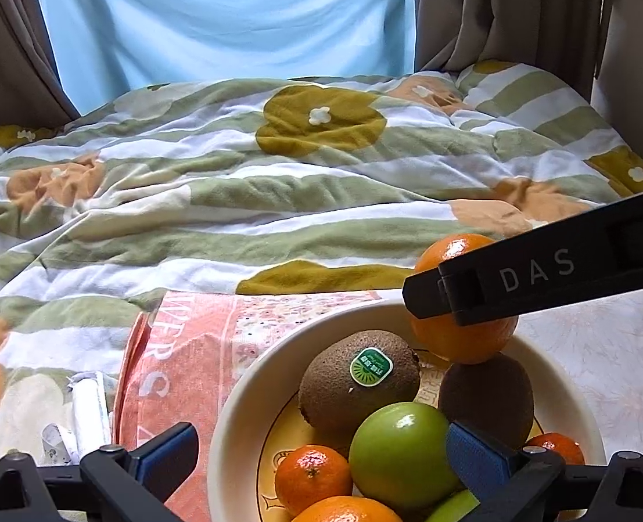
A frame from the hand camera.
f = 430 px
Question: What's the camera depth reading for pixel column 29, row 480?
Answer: 67 millimetres

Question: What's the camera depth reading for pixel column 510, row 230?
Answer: 611 millimetres

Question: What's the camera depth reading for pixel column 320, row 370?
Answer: 212 millimetres

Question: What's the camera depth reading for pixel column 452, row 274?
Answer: 112 millimetres

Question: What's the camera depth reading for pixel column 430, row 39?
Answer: 1122 millimetres

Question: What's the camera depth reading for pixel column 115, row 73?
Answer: 1239 millimetres

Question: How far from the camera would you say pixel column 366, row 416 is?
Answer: 194 millimetres

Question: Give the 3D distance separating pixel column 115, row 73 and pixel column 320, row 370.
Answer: 1417 millimetres

